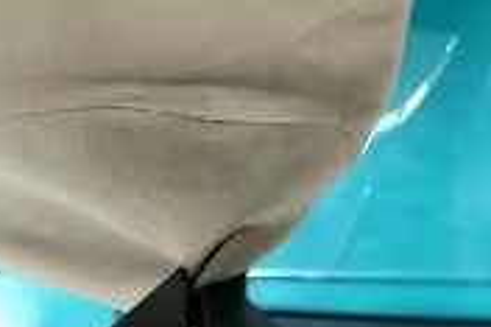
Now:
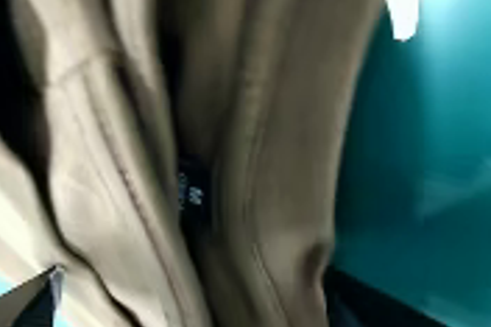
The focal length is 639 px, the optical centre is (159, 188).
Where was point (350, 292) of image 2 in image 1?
on the gripper
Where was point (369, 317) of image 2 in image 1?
on the gripper
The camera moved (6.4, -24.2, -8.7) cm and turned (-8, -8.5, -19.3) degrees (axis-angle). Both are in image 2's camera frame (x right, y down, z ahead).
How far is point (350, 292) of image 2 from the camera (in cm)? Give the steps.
Same point in image 1: it moves with the camera, so can't triangulate
Depth by eye: about 14.7 cm
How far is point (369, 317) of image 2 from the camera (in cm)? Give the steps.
Same point in image 1: it moves with the camera, so can't triangulate
Depth by eye: about 13.6 cm
